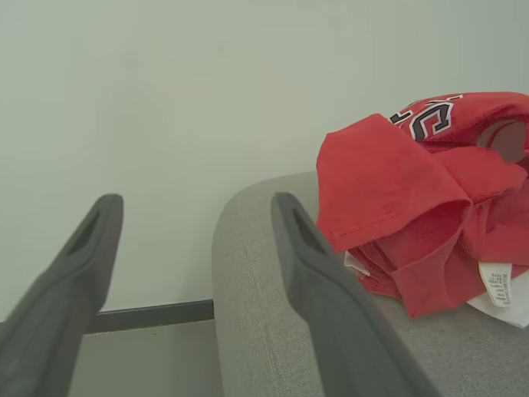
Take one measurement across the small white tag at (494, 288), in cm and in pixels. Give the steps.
Physical span ≈ 2.8 cm
Endpoints: (494, 304), (495, 263)
Apparent span = sqrt((495 - 494)^2 + (304 - 263)^2) = 41 px
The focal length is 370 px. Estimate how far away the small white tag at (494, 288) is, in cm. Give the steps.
Depth = focal length * physical span / apparent span = 370 * 2.8 / 41 = 25.3 cm
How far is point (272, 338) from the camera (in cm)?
31.6
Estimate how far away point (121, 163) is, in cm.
62.7
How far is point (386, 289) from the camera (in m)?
0.303
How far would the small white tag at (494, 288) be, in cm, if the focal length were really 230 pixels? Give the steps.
Depth = focal length * physical span / apparent span = 230 * 2.8 / 41 = 15.7 cm
